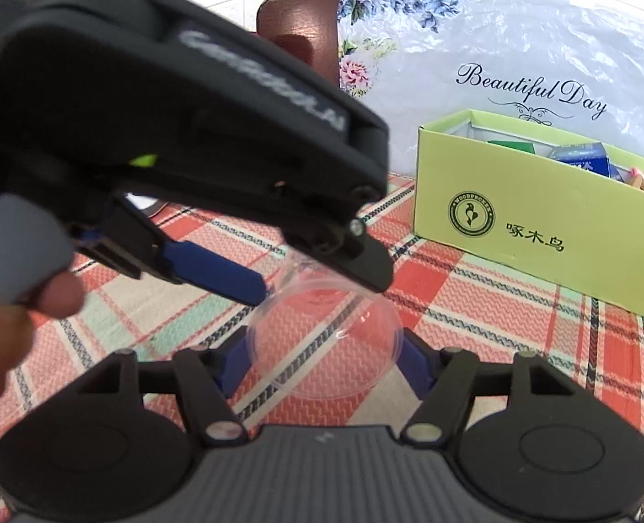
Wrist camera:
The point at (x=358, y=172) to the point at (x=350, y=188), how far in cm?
0.5 cm
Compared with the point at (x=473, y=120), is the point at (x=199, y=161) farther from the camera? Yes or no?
no
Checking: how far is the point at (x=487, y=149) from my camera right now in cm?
19.7 cm
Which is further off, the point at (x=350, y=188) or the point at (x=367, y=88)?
the point at (x=367, y=88)
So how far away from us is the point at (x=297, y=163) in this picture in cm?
6.1 cm
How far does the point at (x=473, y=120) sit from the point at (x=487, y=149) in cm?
16.3 cm
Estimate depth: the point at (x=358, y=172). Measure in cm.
6.1 cm
